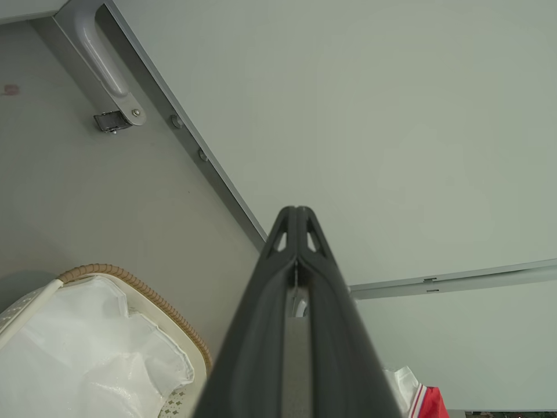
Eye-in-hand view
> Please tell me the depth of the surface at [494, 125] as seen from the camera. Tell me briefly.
The camera sees the surface at [494, 125] at a depth of 20.0in.
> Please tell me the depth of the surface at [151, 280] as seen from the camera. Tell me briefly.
The camera sees the surface at [151, 280] at a depth of 22.5in.
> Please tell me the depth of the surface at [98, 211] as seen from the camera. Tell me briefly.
The camera sees the surface at [98, 211] at a depth of 20.1in.
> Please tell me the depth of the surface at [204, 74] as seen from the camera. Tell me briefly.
The camera sees the surface at [204, 74] at a depth of 22.7in.
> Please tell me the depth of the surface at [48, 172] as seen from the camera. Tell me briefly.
The camera sees the surface at [48, 172] at a depth of 17.8in.
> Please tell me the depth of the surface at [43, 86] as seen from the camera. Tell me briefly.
The camera sees the surface at [43, 86] at a depth of 18.4in.
